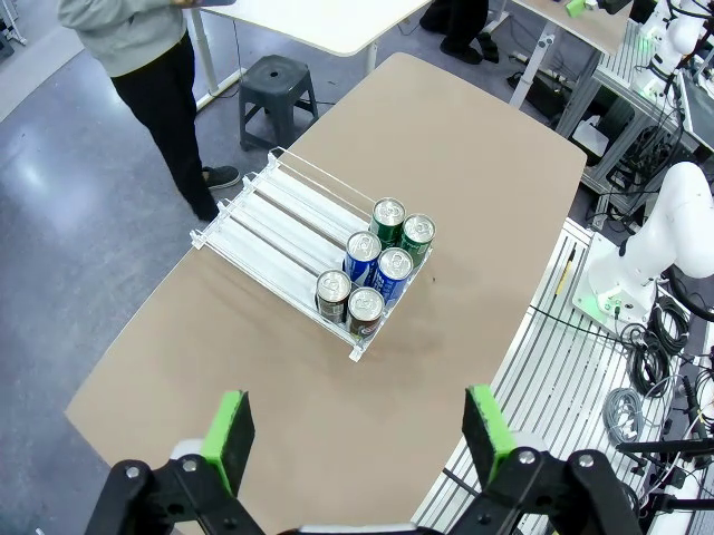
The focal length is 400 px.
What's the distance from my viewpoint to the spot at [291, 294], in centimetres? 69.4 centimetres
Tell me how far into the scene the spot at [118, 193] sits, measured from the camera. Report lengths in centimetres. 177.9 centimetres
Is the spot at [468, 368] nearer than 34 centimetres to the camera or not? no
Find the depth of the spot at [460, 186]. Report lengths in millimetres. 826 millimetres
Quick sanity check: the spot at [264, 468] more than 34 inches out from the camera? no
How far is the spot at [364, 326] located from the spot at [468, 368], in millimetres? 221 millimetres
